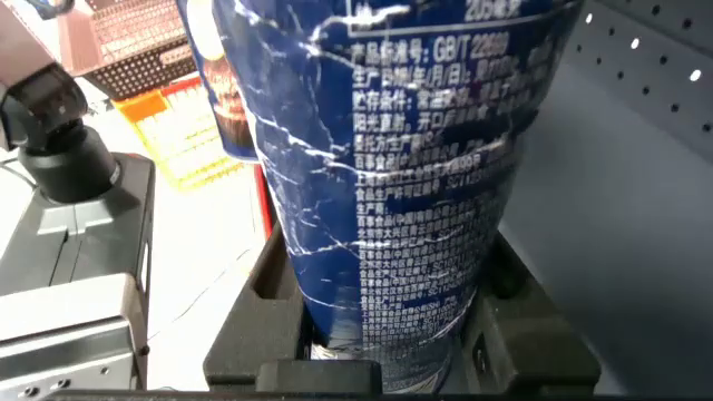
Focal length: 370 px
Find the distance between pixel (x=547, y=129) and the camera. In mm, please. 309
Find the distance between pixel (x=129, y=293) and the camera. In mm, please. 355
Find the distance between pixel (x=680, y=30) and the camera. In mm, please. 251
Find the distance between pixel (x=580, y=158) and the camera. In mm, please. 283
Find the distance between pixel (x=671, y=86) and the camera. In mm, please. 264
